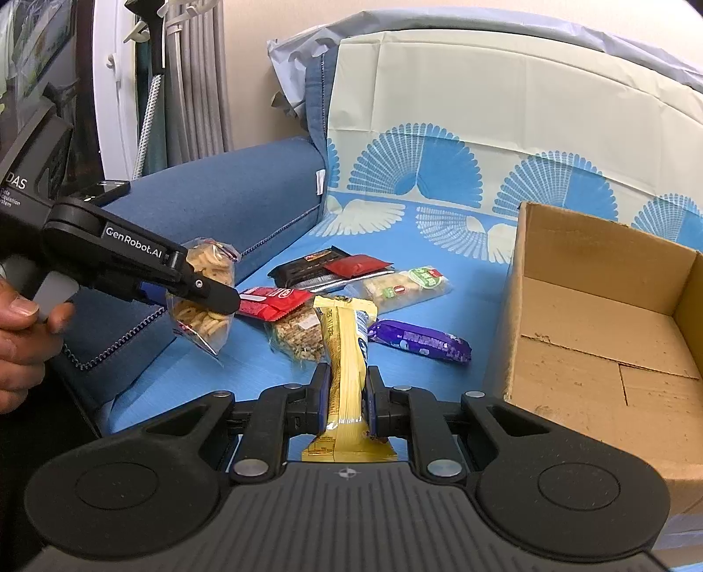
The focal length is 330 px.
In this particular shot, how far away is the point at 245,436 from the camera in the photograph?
0.068 meters

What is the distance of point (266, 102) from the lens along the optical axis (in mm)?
875

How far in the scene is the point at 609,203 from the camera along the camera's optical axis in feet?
1.578

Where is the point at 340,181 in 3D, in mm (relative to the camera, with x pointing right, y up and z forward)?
(-18, 245, 679)

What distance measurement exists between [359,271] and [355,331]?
28.4 centimetres

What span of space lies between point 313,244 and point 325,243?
21 mm

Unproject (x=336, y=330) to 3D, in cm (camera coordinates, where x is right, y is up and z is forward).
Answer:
(-0.6, -1.6, 15.4)

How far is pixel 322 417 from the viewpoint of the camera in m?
0.095

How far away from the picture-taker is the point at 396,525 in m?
0.042

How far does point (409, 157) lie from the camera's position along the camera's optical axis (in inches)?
24.11

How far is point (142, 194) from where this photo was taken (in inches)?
12.80

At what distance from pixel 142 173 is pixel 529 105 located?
0.954 meters

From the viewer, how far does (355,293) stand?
397 mm

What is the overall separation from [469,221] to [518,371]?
0.402 m

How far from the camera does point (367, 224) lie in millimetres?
635

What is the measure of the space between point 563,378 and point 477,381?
0.085 m

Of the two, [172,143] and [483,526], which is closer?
[483,526]

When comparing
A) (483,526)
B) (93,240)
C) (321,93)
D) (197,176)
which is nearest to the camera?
(483,526)

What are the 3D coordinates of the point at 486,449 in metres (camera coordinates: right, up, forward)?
(0.032, -0.036, 0.066)

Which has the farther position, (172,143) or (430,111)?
(172,143)

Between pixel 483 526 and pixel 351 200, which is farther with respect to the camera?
pixel 351 200

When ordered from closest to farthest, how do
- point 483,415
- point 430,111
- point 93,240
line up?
point 483,415
point 93,240
point 430,111

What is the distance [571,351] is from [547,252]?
145 millimetres
